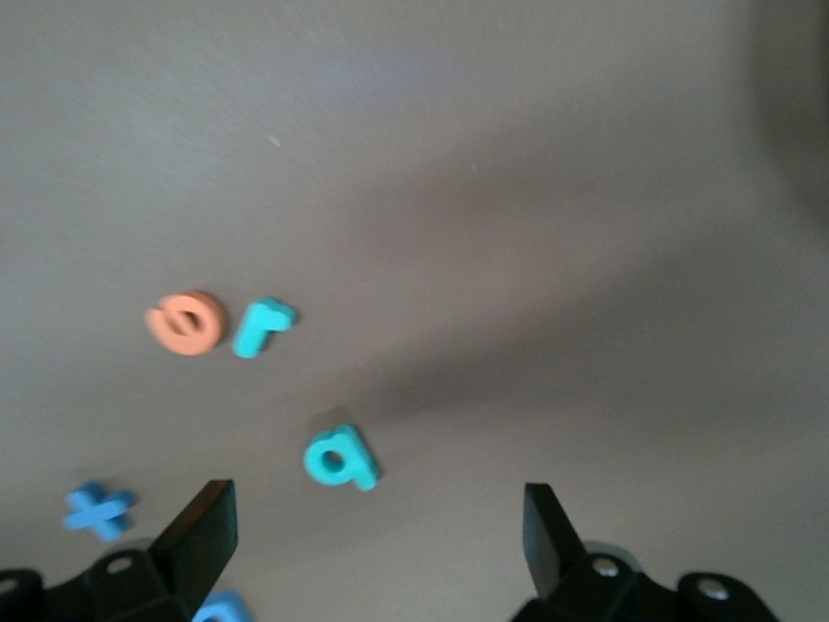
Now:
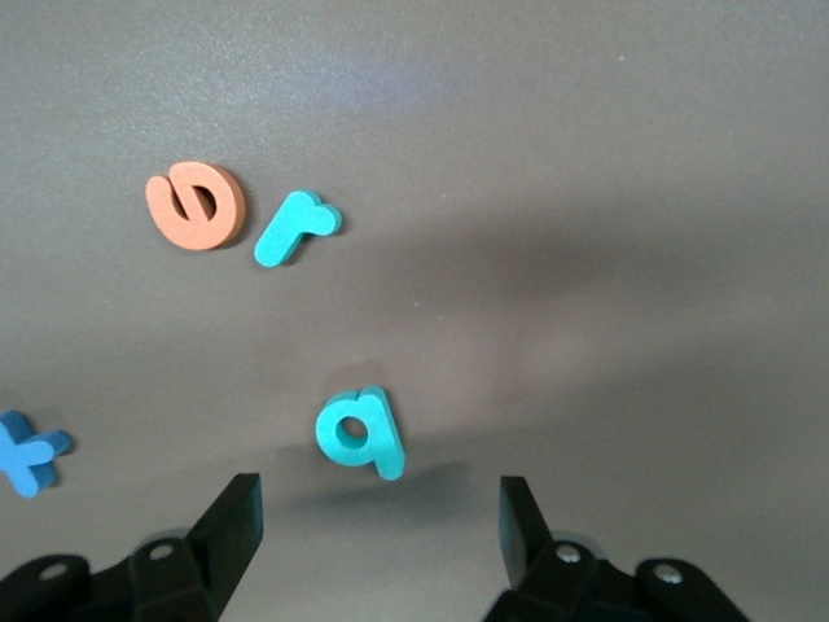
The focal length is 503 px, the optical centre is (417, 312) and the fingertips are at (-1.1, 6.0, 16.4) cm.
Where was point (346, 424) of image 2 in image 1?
[328, 455]
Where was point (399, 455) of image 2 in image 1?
[372, 470]
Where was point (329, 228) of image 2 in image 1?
[284, 325]
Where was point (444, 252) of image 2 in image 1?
[374, 323]
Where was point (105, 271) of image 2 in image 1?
[132, 377]
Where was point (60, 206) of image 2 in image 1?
[88, 337]
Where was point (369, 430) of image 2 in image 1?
[346, 457]
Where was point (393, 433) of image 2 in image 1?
[364, 455]
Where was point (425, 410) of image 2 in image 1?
[386, 434]
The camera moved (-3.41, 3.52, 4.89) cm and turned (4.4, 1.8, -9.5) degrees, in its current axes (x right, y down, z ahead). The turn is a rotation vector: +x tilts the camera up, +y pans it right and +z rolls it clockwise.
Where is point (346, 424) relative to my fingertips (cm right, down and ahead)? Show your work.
In image 1: (328, 455)
Lens distortion: small
With the camera's turn undone = (328, 455) rotated by (-4.4, -1.8, 9.5) degrees = (283, 480)
Disparity in x = 283 - 346 = -63 px
Pixels from centre = 283 - 417 = -134 px
Depth = (focal length * move right - pixels from centre * move ahead) / disparity = (503 * (-3.41) - (-134) * 4.89) / (-63) = (-1715.23 - (-655.26)) / (-63) = -1059.97 / (-63) = 16.8 cm
Right of the camera = (x - centre x) * depth / focal length = (346 - 417) * 16.8 / 503 = -2.4 cm
Down from the camera = (y - centre y) * depth / focal length = (424 - 312) * 16.8 / 503 = 3.7 cm
Offset = (right, down, depth) - fingertips = (-2.4, 3.7, 16.8) - (-1.1, 6.0, 16.4) = (-1.3, -2.3, 0.4) cm
If I closed now, would that point be between the fingertips? no
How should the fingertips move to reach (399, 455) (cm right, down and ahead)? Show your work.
In image 1: (372, 470)
Lens distortion: small
With the camera's turn undone = (372, 470) rotated by (-4.4, -1.8, 9.5) degrees = (325, 503)
Disparity in x = 325 - 399 = -74 px
Pixels from centre = 325 - 417 = -92 px
Depth = (focal length * move right - pixels from centre * move ahead) / disparity = (503 * (-3.41) - (-92) * 4.89) / (-74) = (-1715.23 - (-449.88)) / (-74) = -1265.35 / (-74) = 17.1 cm
Right of the camera = (x - centre x) * depth / focal length = (399 - 417) * 17.1 / 503 = -0.6 cm
Down from the camera = (y - centre y) * depth / focal length = (455 - 312) * 17.1 / 503 = 4.9 cm
Offset = (right, down, depth) - fingertips = (-0.6, 4.9, 17.1) - (-1.1, 6.0, 16.4) = (0.5, -1.1, 0.7) cm
If I closed now, would that point be between the fingertips? maybe
